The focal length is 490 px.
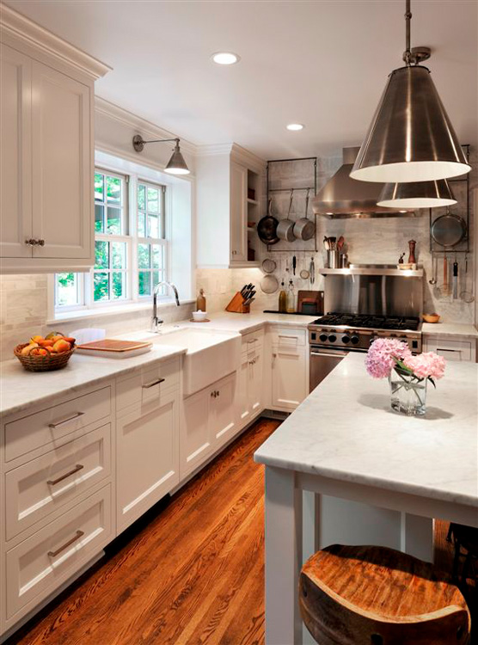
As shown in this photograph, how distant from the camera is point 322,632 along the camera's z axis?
1.13 meters

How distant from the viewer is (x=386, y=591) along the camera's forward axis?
1223 mm

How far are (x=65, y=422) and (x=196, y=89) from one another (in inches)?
83.3

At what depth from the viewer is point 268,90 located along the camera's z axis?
3018mm

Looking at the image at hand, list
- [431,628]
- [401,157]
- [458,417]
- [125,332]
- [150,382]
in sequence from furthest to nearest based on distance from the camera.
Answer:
[125,332] → [150,382] → [458,417] → [401,157] → [431,628]

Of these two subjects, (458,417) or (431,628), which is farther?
(458,417)

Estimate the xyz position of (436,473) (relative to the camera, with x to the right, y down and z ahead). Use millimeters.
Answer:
(531, 406, 1312)

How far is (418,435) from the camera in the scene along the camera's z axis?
161 centimetres

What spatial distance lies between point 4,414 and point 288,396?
3.12m

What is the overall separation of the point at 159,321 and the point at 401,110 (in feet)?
8.84

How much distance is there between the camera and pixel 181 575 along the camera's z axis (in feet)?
7.76

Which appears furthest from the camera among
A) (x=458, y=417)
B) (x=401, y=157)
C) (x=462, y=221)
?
(x=462, y=221)

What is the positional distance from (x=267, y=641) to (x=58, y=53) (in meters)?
2.62

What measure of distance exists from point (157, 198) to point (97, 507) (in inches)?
113

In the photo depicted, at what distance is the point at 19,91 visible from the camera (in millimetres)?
2203

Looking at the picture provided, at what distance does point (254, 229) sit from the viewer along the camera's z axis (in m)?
5.09

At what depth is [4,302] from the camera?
2623 mm

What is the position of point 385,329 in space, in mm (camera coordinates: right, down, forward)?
(1203, 60, 4004)

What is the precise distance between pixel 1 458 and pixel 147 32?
197 centimetres

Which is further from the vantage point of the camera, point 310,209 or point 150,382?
point 310,209

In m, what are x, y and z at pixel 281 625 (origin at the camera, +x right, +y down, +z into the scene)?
(0.13, 0.92, 1.48)

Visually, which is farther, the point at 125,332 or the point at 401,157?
the point at 125,332

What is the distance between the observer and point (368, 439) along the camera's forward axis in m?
1.57
